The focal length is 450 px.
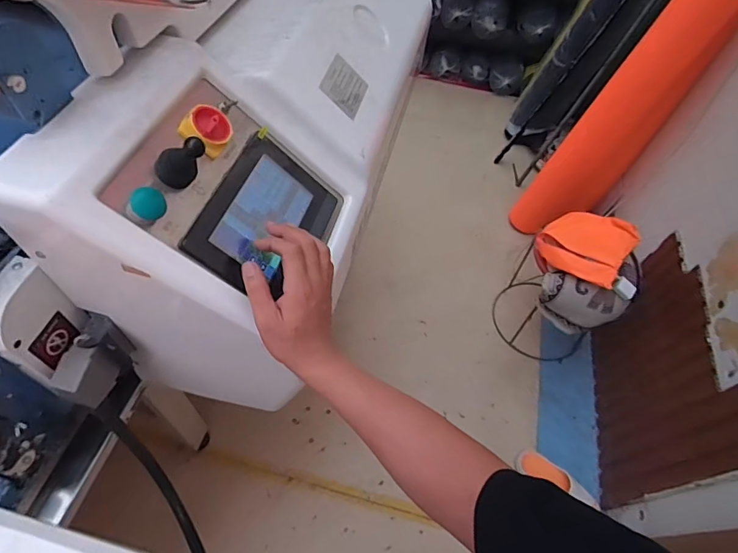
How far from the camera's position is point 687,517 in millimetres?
1109

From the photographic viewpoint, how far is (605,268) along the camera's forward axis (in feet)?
4.397

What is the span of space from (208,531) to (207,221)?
1170 mm

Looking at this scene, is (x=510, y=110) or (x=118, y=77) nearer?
(x=118, y=77)

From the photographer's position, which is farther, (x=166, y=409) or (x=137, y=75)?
(x=166, y=409)

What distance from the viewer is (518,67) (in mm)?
2498

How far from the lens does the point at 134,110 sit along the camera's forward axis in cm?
47.3

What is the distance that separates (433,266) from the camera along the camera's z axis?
178.2 centimetres

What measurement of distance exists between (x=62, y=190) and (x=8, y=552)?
0.356 m

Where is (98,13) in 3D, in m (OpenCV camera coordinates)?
(-0.269, -0.261, 0.444)

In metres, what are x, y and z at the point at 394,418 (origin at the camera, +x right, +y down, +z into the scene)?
(0.027, 0.148, 0.465)

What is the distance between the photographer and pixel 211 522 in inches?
51.73

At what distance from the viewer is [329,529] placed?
136.4cm

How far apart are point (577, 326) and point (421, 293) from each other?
57.9cm

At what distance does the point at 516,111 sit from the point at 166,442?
7.388 ft

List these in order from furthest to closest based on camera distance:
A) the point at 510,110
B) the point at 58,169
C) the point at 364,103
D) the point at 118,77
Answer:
the point at 510,110 > the point at 364,103 > the point at 118,77 > the point at 58,169

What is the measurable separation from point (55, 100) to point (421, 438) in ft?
1.664

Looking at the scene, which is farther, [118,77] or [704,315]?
[704,315]

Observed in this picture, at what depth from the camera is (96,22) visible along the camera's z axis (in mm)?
446

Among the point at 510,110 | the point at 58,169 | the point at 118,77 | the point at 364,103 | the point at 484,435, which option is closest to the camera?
the point at 58,169

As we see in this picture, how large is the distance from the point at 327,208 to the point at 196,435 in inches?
42.75

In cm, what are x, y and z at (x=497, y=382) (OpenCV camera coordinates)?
(46.6, 38.4, 161.6)

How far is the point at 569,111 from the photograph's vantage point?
6.741ft
